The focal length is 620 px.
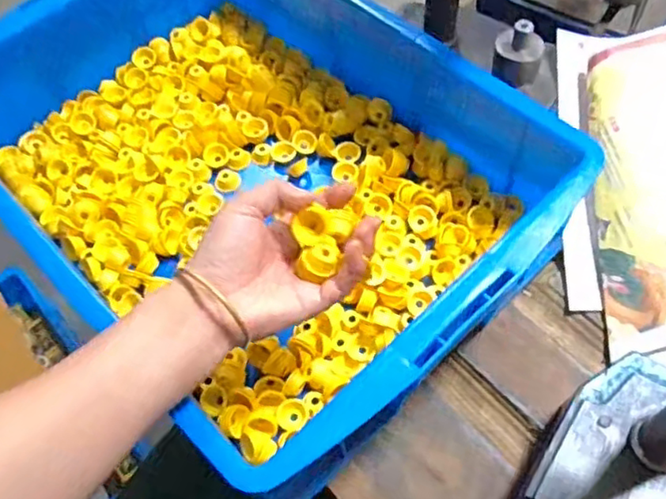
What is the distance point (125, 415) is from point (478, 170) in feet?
1.21

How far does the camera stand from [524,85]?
58.2cm

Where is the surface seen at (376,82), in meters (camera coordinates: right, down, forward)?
(0.042, -0.155, 0.594)

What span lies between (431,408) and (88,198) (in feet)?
1.21

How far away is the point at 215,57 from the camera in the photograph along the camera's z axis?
674 mm

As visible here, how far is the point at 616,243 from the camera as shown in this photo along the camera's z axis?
518mm

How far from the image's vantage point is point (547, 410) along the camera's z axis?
0.48 meters

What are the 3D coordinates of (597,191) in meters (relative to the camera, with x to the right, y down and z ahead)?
(0.231, -0.049, 0.540)

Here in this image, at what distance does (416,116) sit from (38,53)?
38.5 centimetres

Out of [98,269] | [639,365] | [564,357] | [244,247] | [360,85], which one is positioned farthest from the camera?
[360,85]

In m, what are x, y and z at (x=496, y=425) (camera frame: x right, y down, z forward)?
(0.129, 0.139, 0.478)

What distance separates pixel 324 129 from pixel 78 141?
0.24m

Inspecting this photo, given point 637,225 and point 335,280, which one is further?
point 637,225

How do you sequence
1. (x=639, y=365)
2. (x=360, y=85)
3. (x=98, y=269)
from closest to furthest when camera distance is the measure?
(x=639, y=365), (x=98, y=269), (x=360, y=85)

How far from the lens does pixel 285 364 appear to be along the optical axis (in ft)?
1.60

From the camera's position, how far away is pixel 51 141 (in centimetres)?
63.5

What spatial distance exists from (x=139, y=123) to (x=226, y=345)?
351 mm

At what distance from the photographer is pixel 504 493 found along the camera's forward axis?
44.7 centimetres

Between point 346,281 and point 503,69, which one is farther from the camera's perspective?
point 503,69

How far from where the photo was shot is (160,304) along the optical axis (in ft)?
1.19

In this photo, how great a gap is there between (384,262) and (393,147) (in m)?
0.12

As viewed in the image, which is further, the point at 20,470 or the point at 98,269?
the point at 98,269

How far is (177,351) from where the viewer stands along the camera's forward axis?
1.161ft
